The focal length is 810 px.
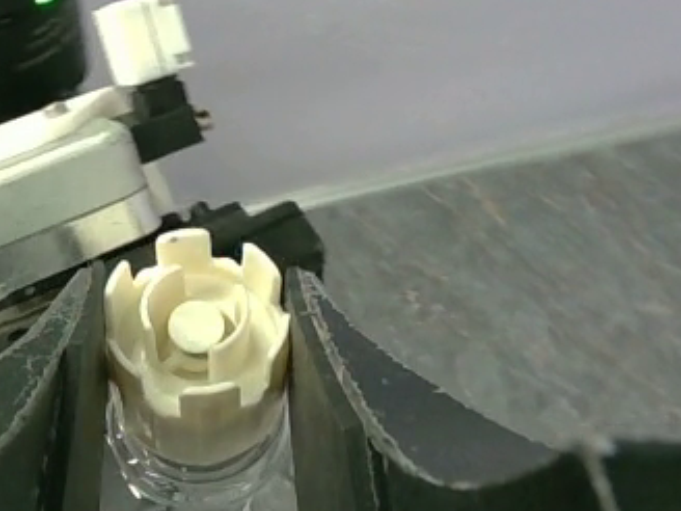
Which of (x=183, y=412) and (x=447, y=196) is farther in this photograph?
(x=447, y=196)

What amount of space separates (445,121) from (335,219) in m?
0.166

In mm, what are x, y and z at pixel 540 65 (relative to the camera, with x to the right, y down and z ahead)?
(197, -190, 833)

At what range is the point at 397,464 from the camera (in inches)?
2.69

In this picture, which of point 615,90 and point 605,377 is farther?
point 615,90

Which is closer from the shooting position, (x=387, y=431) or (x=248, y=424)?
(x=387, y=431)

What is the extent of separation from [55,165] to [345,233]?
0.641m

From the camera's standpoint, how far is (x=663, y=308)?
0.709 m

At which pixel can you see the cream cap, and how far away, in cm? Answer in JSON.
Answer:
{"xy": [196, 327], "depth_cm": 13.1}

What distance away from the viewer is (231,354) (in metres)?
0.130

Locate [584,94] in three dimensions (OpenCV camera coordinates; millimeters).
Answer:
(251, -169, 878)

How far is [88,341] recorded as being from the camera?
110mm

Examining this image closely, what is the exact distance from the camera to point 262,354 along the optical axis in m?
0.135

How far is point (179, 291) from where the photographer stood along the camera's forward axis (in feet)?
0.440

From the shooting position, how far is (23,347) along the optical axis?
0.102 m

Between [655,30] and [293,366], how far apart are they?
80.2 centimetres

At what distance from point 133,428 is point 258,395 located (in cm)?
2.2

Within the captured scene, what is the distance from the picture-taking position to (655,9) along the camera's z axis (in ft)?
2.667
